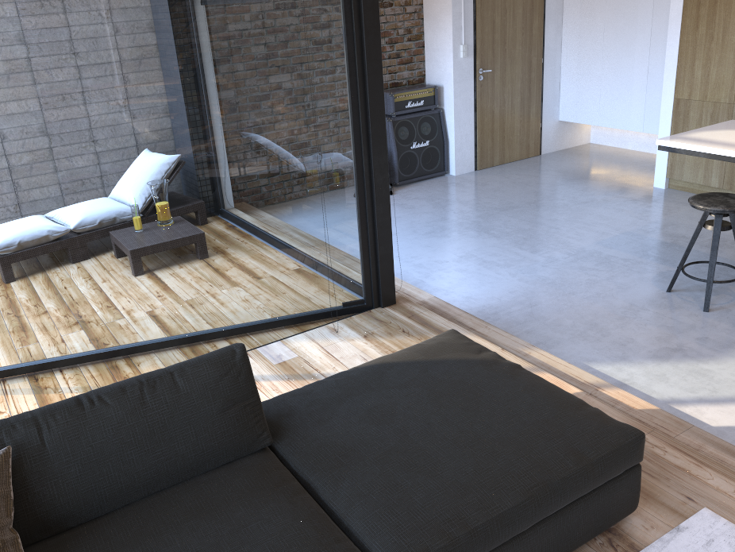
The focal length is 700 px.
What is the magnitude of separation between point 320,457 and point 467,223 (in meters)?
4.07

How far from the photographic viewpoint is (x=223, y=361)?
7.33 feet

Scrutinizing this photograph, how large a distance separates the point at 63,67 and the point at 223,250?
1159mm

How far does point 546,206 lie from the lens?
6354 millimetres

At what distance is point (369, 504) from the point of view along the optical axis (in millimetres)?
2024

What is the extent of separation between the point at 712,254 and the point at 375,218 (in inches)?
79.8

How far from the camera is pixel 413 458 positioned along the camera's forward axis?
218 centimetres

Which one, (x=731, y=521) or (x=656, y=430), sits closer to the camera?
(x=731, y=521)

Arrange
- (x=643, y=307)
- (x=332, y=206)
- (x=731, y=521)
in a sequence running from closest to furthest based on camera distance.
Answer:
1. (x=731, y=521)
2. (x=332, y=206)
3. (x=643, y=307)

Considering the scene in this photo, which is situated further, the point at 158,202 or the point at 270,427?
the point at 158,202

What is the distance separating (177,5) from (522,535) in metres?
2.72

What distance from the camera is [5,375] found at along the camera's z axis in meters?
3.66

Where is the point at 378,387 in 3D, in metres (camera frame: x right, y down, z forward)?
(0.04, 0.41, 2.57)

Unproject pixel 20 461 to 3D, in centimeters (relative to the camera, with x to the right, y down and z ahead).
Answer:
(-95, 51, 192)

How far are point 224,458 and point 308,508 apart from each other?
352 mm

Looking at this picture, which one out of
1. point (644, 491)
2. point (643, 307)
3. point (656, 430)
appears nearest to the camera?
point (644, 491)

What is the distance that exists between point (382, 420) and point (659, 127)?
520 centimetres

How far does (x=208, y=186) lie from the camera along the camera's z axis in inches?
143

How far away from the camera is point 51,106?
330cm

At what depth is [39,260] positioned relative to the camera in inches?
139

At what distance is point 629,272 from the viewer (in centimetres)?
485

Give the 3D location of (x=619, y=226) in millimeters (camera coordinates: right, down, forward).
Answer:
(2043, -399, 5715)
